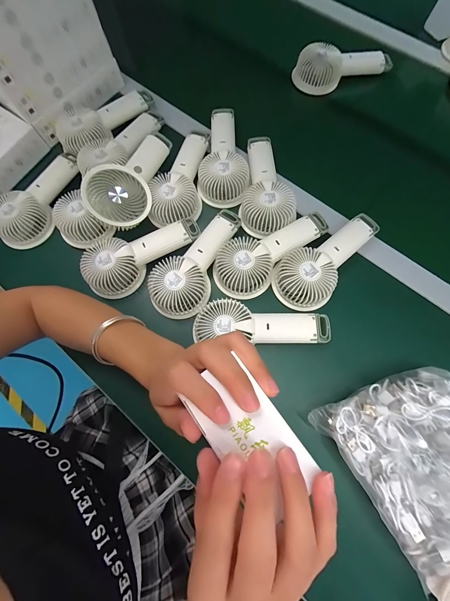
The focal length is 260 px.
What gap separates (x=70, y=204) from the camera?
1.245 feet

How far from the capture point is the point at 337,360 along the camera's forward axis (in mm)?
377

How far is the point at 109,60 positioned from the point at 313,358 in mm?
589

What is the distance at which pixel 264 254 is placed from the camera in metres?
0.359

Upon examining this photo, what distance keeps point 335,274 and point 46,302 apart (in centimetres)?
36.7

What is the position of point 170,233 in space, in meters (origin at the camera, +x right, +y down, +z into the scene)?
(-0.082, -0.100, 0.386)

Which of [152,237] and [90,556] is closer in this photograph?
[90,556]

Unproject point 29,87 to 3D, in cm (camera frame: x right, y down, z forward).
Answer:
(-28.3, -30.7, 37.3)

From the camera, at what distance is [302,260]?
358mm

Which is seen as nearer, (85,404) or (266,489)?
(266,489)

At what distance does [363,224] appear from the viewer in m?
0.378

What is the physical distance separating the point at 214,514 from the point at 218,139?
47.3 cm

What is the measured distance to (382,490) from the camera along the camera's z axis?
281mm

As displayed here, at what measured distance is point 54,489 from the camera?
8.48 inches

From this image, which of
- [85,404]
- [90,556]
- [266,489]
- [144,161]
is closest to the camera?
[266,489]

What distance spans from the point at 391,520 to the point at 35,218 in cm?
61.1

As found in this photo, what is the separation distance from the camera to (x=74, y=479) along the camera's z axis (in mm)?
236

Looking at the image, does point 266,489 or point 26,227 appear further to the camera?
point 26,227

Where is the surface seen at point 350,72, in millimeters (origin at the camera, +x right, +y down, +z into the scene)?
(235, -426, 484)

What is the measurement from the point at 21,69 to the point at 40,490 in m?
0.516

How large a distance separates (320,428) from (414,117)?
2.080 ft

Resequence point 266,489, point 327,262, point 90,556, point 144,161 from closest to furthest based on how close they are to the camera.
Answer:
point 266,489 → point 90,556 → point 327,262 → point 144,161

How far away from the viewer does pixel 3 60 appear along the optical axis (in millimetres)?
345
